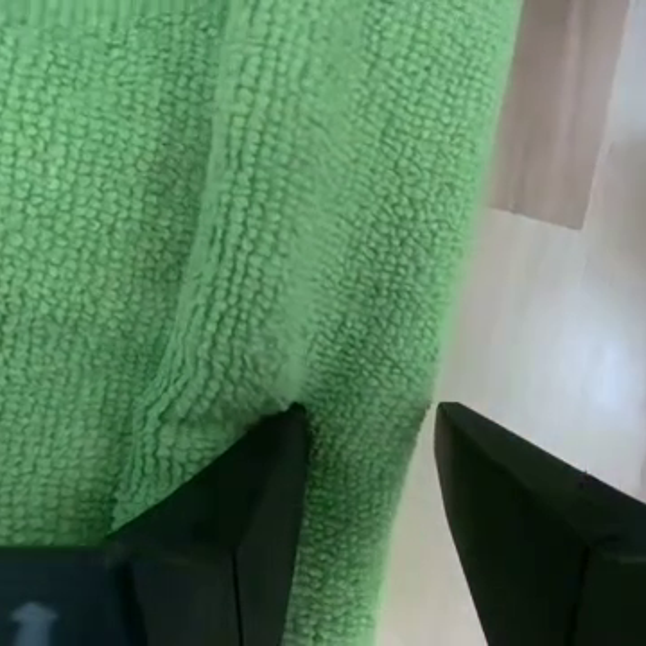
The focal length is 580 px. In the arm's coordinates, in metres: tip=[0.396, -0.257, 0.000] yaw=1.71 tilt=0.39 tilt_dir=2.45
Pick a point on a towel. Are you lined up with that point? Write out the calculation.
Towel: pixel (357, 404)
Going straight down, the gripper lands at: (364, 430)
Error right in the picture ~ -0.001 m
Error up in the picture ~ 0.005 m
Picture right, in the arm's axes = (cos(yaw), sin(yaw)) = (cos(1.71), sin(1.71)) = (-0.139, 0.990)
Picture up, in the arm's axes = (-sin(yaw), cos(yaw)) = (-0.990, -0.139)
Move = error right * picture right + error up * picture up = -0.001 * (-0.139, 0.990) + 0.005 * (-0.990, -0.139) = (-0.005, -0.002) m
Goal = tip + move = (0.396, -0.257) + (-0.005, -0.002) = (0.391, -0.259) m
Distance to move = sqrt((-0.005)**2 + (-0.002)**2) = 0.005 m
Lined up (within 0.02 m)? 0.005 < 0.02, so yes
